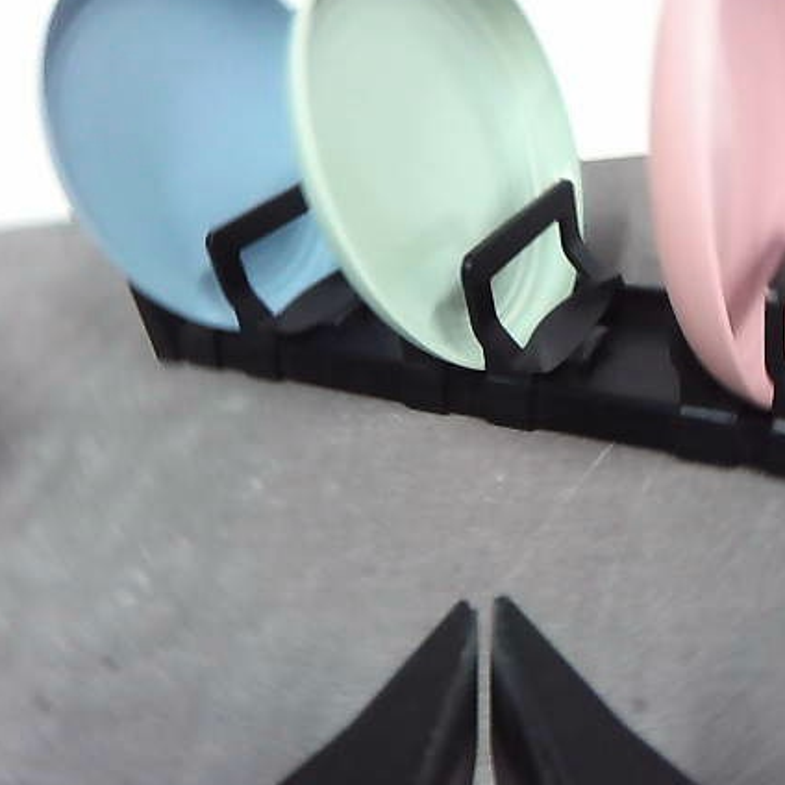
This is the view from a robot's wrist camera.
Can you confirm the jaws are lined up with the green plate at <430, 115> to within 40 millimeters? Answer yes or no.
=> no
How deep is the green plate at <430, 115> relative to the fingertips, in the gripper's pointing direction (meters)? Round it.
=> 0.32 meters
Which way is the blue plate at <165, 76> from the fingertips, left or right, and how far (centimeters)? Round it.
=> left 17 centimeters
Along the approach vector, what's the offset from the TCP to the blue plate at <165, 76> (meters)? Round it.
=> 0.38 meters
